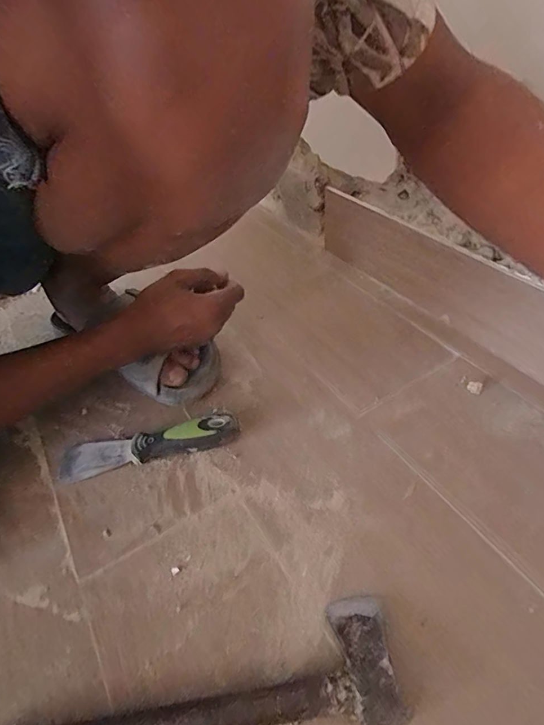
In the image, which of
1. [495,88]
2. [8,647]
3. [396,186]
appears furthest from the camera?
[396,186]

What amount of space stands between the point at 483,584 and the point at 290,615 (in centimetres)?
14.6

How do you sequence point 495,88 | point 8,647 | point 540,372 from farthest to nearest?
point 540,372 > point 8,647 > point 495,88

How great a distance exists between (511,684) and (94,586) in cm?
30.6

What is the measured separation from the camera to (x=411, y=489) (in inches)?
14.19

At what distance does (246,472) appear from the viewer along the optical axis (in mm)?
390

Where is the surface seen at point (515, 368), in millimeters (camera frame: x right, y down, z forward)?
(263, 7, 450)

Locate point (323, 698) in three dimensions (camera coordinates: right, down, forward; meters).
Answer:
(0.032, 0.210, 0.248)

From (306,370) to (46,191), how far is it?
1.029 ft

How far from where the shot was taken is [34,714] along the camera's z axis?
0.865ft

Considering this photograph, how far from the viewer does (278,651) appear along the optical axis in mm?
279

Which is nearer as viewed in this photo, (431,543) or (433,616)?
(433,616)

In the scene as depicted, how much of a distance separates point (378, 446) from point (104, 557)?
26.5cm

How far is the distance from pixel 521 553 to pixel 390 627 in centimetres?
12.1

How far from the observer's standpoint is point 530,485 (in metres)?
0.36

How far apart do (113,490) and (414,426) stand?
11.78 inches

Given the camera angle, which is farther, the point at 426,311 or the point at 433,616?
the point at 426,311

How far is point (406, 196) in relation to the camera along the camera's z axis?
1.680 ft

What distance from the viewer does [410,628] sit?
285mm

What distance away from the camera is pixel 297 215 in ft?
2.37

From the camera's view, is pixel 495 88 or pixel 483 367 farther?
pixel 483 367

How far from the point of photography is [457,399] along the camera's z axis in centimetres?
42.6

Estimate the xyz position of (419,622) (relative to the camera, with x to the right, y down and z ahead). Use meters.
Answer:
(0.105, 0.186, 0.286)
